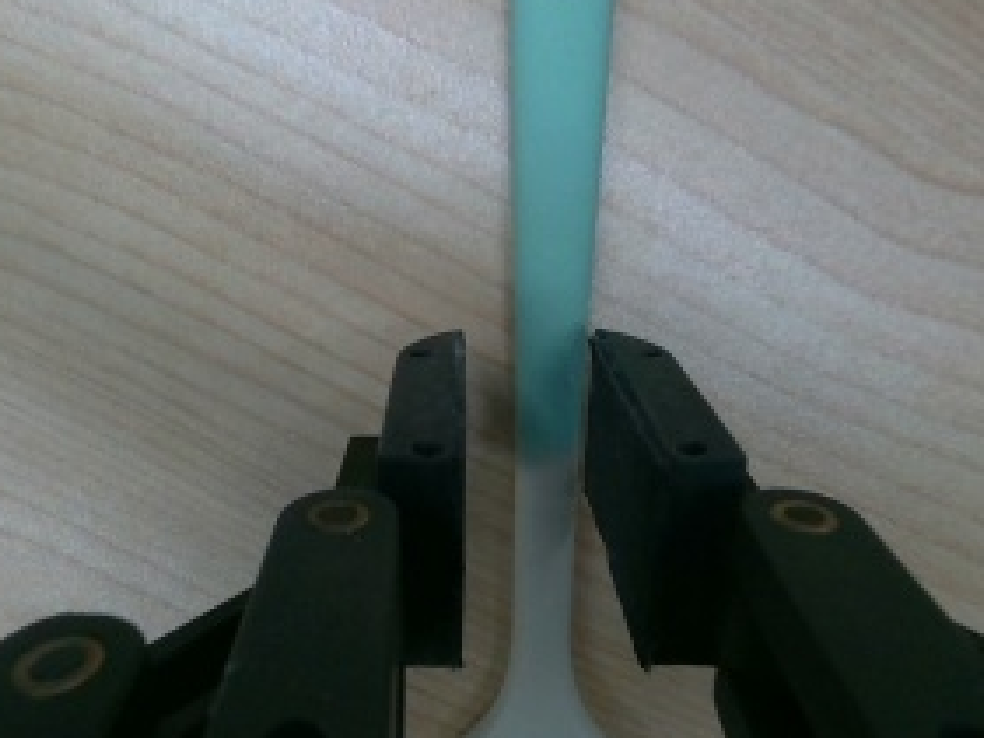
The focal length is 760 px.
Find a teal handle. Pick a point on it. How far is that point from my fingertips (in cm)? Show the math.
Where the fingertips would meet: at (524, 390), depth: about 11.2 cm
Teal handle: at (555, 313), depth: about 9.9 cm
Forward = object depth - fingertip depth = 9.9 - 11.2 = -1.3 cm
Right of the fingertips: about 0.3 cm
Down from the fingertips: about -1.1 cm
Straight-line distance = sqrt(forward^2 + right^2 + down^2) = sqrt((-1.3)^2 + 0.3^2 + (-1.1)^2) = 1.7 cm
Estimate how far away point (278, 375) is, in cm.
11.7
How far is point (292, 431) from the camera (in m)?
0.118
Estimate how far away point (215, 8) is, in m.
0.111
